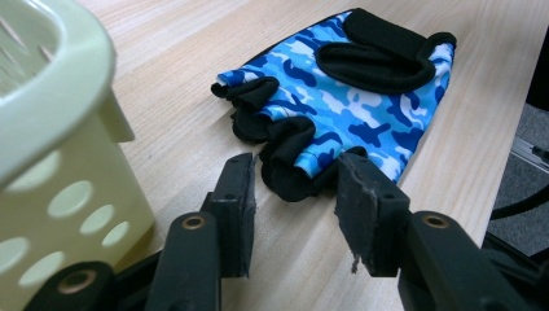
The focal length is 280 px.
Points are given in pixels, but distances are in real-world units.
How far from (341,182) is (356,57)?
0.295ft

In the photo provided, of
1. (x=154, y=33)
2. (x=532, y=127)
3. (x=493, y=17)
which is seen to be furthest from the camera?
(x=532, y=127)

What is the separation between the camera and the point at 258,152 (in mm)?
133

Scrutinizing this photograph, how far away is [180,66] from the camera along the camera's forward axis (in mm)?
158

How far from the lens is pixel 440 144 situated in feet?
0.507

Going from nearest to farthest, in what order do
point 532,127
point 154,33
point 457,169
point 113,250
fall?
point 113,250
point 457,169
point 154,33
point 532,127

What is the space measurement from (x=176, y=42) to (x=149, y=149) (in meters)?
0.076

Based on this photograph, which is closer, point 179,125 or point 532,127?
point 179,125

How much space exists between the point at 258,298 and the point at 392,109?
10.9 centimetres

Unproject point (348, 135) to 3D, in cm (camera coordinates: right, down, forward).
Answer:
(3.4, -0.9, 12.7)

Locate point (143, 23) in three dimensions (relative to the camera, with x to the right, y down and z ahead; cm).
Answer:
(-8.1, -8.2, 17.3)

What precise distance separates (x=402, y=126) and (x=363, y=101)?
0.023 m

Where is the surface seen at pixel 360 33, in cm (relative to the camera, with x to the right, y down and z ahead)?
(5.0, -7.1, 16.3)

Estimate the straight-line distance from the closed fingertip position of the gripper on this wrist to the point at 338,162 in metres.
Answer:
0.018

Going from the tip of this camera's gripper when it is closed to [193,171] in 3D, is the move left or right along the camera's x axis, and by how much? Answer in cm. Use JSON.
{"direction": "left", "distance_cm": 4.6}

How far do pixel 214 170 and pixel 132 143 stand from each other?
0.040 meters

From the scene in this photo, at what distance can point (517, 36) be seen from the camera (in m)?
0.225

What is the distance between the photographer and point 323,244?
11.7cm

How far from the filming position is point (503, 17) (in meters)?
0.238

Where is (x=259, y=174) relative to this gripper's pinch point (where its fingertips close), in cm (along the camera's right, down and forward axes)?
(-1.6, 0.0, 0.7)

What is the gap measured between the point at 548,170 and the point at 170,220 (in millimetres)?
1416

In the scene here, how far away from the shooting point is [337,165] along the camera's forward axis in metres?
0.104

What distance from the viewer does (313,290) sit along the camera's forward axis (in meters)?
0.107

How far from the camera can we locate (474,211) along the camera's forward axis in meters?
0.135

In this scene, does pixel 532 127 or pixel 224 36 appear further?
pixel 532 127

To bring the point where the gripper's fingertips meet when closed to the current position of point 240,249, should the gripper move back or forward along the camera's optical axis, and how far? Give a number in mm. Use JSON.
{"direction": "back", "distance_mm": 42}

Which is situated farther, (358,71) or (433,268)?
(358,71)
